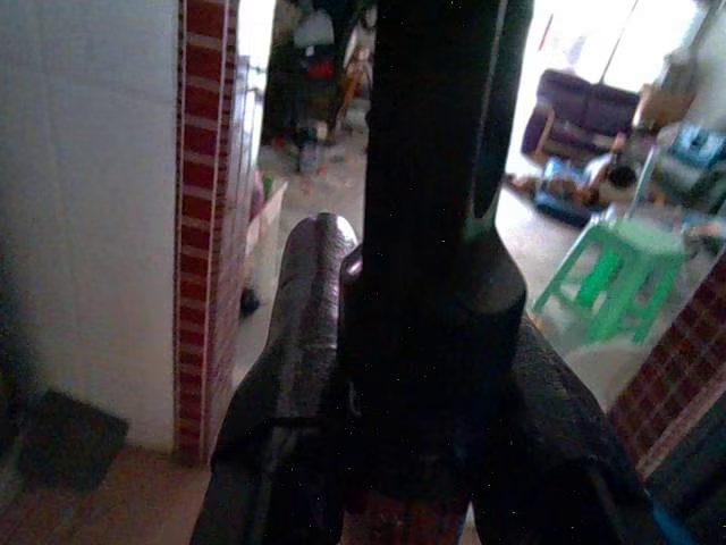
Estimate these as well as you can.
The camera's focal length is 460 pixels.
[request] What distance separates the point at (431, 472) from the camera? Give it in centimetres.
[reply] 6.3 cm.
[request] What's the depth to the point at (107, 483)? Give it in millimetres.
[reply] The depth is 886 mm.
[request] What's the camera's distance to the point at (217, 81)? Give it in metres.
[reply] About 0.581 m from the camera.
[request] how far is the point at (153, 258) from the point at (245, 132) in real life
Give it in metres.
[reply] Looks like 0.244 m.
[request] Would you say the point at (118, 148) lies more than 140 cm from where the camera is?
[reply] No.
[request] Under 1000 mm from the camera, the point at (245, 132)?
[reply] Yes.
